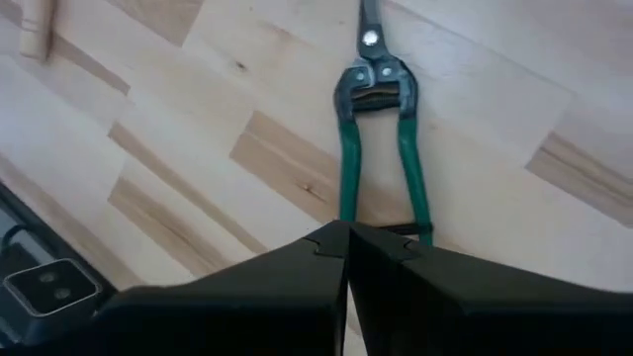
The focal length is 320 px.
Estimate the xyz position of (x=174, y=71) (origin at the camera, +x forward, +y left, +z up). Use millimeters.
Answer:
(229, 102, 77)

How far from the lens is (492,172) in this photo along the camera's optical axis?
173 millimetres

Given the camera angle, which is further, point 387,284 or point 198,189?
point 198,189

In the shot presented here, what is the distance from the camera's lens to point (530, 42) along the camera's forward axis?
165mm

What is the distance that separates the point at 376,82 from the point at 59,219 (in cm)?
27.9

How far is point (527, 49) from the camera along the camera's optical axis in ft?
0.543

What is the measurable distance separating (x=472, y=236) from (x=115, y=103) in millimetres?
266

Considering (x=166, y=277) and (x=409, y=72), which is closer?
(x=409, y=72)

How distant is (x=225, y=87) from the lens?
0.713ft

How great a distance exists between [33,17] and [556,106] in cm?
36.6

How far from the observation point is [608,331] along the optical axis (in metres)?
0.037

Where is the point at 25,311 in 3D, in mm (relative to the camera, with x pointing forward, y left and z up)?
(209, 191, -86)

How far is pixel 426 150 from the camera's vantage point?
0.598ft

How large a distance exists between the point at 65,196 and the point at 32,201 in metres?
0.041

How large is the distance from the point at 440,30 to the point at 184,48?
169 millimetres

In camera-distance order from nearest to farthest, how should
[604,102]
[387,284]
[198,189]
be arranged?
[387,284] → [604,102] → [198,189]

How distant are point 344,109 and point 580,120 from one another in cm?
12.0

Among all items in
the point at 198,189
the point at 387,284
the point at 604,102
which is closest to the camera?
the point at 387,284

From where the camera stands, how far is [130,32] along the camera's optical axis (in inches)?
9.37

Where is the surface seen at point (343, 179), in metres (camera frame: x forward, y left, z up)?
(0.194, -0.016, 0.000)

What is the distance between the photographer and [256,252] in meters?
0.217

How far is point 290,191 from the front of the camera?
0.681 feet

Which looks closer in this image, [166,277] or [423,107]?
[423,107]
